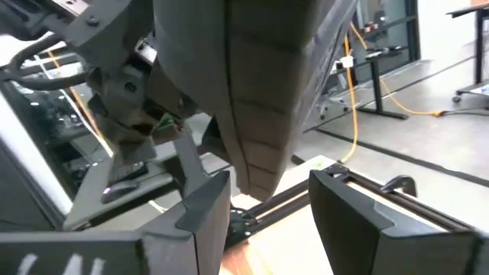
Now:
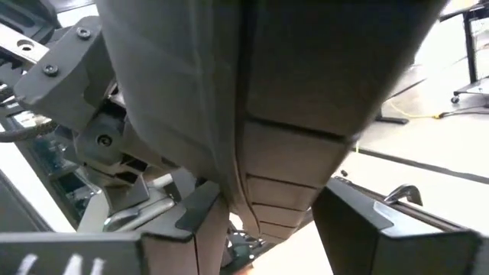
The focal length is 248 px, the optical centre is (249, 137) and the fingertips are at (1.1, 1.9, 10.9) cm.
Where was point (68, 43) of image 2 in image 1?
[107, 1]
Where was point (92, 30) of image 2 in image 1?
out of view
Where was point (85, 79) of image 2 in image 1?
[122, 29]
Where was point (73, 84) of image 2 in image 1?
[112, 33]
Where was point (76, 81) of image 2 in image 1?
[114, 30]
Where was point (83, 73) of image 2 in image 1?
[121, 24]
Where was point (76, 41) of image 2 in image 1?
[114, 0]
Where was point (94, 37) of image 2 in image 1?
out of view
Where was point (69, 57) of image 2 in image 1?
[106, 11]
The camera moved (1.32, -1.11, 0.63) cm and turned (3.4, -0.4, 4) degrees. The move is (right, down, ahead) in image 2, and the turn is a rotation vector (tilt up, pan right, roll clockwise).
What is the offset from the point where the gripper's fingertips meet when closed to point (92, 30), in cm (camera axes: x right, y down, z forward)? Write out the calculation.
In image 1: out of view, so can't triangulate
Depth by eye ~ 12.7 cm
Right of the camera = (x - centre x) * depth / focal length = (92 - 249) * 12.7 / 248 = -8.0 cm
Down from the camera = (y - centre y) * depth / focal length = (30 - 137) * 12.7 / 248 = -5.5 cm
From the fingertips = (right, down, depth) - fingertips = (-8.0, -5.5, 12.7) - (1.1, 1.9, 10.9) = (-9.1, -7.4, 1.8) cm
Would closing now pinch that exact spot? no
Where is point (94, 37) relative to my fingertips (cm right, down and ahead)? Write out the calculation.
In image 1: out of view, so can't triangulate
Depth by eye ~ 12.7 cm
Right of the camera ~ -8.1 cm
Down from the camera ~ -5.2 cm
From the fingertips = (right, down, depth) - fingertips = (-8.1, -5.2, 12.7) - (1.1, 1.9, 10.9) = (-9.2, -7.1, 1.8) cm
Would closing now pinch that exact spot? no
